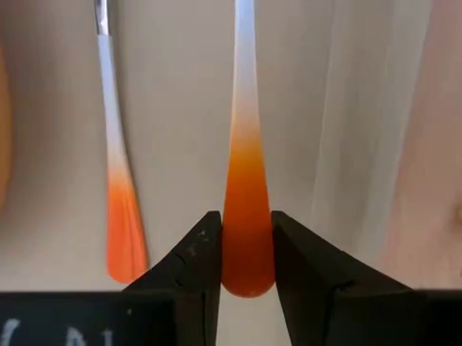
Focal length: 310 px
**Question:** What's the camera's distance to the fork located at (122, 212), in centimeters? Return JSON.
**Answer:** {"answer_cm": 13.9}

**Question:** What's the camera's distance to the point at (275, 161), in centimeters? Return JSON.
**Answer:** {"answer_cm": 12.9}

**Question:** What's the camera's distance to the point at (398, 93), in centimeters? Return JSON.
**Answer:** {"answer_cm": 12.2}

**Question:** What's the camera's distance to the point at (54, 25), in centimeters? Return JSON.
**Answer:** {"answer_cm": 12.1}

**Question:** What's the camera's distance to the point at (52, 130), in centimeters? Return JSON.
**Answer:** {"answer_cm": 13.4}

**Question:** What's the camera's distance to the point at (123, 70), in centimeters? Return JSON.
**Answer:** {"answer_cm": 12.4}

